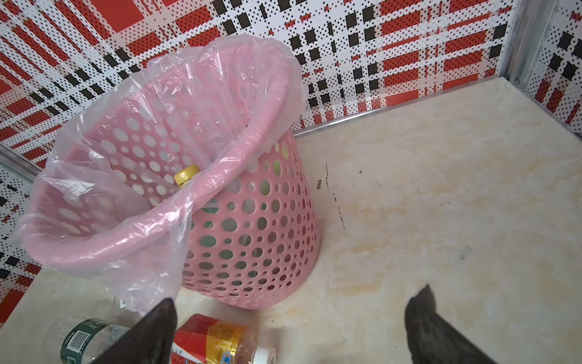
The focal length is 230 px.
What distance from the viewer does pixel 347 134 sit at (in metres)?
0.517

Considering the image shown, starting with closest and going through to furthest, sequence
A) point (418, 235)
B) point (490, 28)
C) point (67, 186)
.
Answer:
1. point (67, 186)
2. point (418, 235)
3. point (490, 28)

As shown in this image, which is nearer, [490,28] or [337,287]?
[337,287]

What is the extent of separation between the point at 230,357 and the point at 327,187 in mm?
287

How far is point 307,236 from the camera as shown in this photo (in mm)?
311

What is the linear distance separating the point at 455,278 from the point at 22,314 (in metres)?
0.840

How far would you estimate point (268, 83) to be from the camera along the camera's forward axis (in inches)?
7.49

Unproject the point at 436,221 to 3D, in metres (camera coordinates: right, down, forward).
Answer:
(0.212, 0.053, 0.346)

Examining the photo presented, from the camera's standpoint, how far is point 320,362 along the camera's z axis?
11.33 inches

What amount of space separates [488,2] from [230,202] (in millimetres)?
541

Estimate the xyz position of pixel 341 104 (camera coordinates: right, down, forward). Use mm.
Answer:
(118, -170, 553)

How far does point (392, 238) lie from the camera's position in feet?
1.152

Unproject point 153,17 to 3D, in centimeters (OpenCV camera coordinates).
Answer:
(-24.8, -27.6, 41.5)

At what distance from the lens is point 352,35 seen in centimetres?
45.0

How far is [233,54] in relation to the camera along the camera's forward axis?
10.96 inches

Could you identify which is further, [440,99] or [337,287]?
[440,99]

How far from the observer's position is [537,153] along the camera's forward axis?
1.175 feet

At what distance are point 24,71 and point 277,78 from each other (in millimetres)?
622

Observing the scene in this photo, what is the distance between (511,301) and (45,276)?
2.954 ft

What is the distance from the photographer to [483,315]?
0.268 m

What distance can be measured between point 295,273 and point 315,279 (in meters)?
0.052

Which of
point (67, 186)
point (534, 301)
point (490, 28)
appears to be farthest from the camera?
point (490, 28)
